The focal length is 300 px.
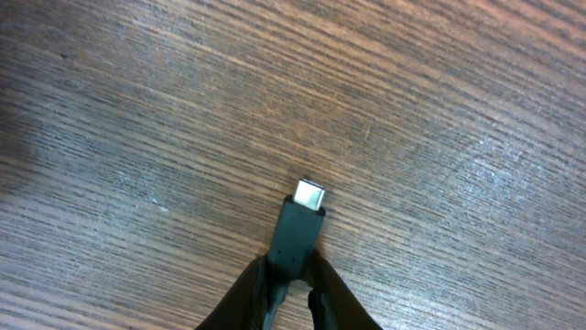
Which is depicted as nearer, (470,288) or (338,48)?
(338,48)

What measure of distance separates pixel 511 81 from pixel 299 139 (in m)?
0.057

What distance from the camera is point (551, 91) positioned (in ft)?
0.252

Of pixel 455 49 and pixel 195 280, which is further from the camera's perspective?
pixel 195 280

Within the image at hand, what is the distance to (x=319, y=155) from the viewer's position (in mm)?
83

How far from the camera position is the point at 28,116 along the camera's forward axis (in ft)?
0.264

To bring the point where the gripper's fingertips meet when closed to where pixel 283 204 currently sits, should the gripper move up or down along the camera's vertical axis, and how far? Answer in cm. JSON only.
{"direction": "up", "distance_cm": 2.3}

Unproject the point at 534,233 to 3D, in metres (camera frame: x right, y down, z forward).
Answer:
(0.075, 0.021, 0.091)

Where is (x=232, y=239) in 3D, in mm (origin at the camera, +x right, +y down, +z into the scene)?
(-18, 24, 93)

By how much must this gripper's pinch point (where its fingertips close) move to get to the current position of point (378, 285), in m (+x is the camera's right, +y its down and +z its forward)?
(0.029, 0.005, 0.003)

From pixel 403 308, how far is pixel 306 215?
51 mm

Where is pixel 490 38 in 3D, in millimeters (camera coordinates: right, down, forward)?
(50, -31, 73)

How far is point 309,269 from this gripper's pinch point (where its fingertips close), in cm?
0.7

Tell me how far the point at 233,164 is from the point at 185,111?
0.019 metres

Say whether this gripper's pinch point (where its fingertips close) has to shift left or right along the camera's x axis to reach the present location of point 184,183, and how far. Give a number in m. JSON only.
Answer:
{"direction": "left", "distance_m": 0.031}

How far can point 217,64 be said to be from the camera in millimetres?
76

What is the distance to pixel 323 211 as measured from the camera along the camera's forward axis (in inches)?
3.42

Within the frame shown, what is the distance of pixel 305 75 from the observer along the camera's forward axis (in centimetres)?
7.6

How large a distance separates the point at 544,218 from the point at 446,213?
30mm

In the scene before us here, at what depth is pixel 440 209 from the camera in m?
0.088

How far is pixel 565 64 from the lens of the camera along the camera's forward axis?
75mm

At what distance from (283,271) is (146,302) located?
0.051 meters

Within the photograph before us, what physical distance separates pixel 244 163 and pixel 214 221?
0.069ft

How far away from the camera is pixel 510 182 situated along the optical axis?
8.5cm
